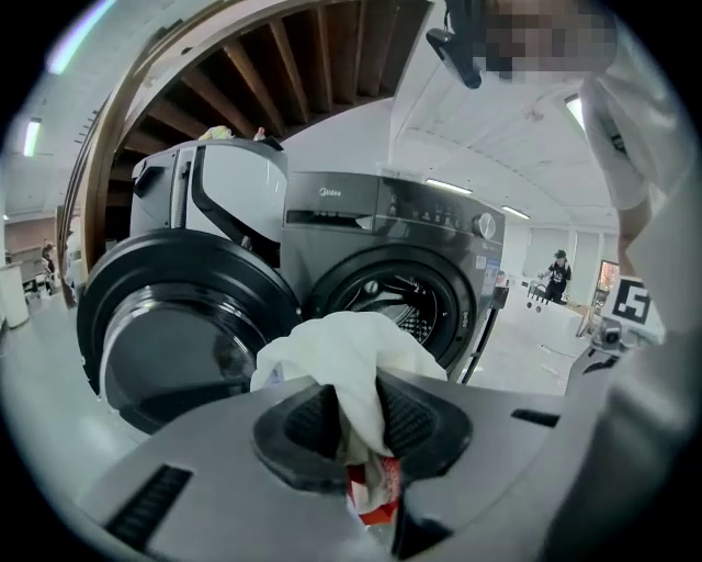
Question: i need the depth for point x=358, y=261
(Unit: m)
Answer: Looks like 0.356 meters.

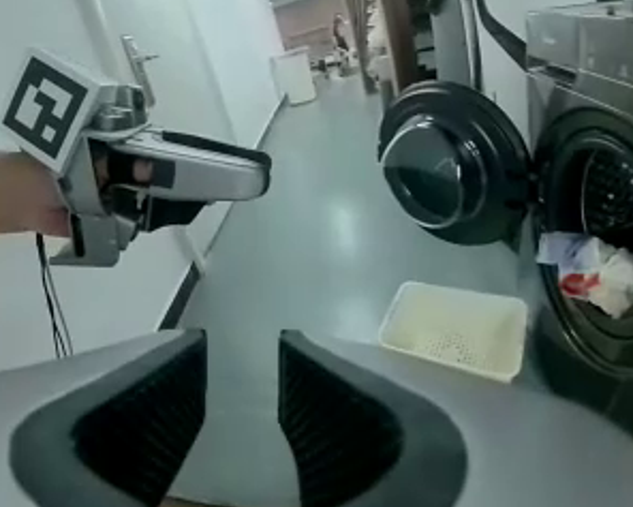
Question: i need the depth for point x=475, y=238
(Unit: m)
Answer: Looks like 0.831 meters.

